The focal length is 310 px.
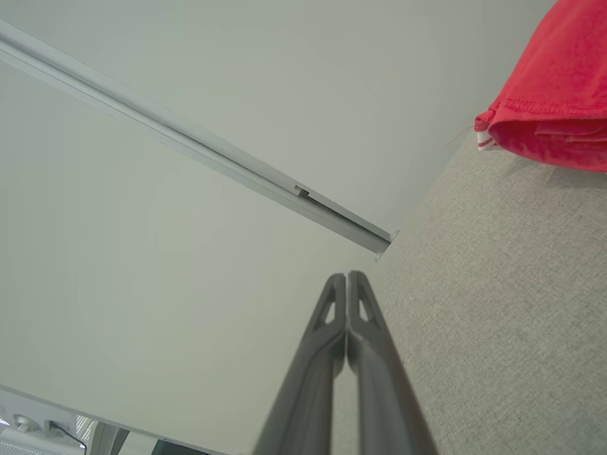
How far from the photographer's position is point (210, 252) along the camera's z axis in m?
0.81

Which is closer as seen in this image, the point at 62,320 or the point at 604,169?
the point at 604,169

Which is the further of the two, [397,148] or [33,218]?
[33,218]

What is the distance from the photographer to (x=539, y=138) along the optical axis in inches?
7.13

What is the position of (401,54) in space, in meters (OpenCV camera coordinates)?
(0.187, -0.331, 0.602)

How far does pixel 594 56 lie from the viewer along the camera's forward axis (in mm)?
153

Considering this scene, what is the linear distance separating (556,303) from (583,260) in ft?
0.09

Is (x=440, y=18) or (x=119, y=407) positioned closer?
(x=440, y=18)

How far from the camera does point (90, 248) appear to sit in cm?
83.6

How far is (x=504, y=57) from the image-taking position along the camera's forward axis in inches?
22.73

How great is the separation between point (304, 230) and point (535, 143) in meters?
0.60

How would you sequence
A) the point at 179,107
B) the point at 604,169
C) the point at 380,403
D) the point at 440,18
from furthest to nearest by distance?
the point at 179,107 → the point at 440,18 → the point at 604,169 → the point at 380,403

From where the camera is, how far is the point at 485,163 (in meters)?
0.28

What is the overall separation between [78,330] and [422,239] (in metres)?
1.02

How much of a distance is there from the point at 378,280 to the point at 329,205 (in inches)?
14.58

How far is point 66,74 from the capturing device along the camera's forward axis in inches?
27.07

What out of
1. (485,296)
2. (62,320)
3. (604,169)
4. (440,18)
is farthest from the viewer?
(62,320)

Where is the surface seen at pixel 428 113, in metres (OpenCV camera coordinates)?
(0.256, -0.235, 0.632)

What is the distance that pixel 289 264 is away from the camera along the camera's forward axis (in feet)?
2.61

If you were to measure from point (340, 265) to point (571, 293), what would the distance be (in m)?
0.64

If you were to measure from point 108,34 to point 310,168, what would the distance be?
0.46 m

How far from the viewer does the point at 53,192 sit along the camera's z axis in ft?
2.59

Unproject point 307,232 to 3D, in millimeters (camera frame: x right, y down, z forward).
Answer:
(10, 14, 761)
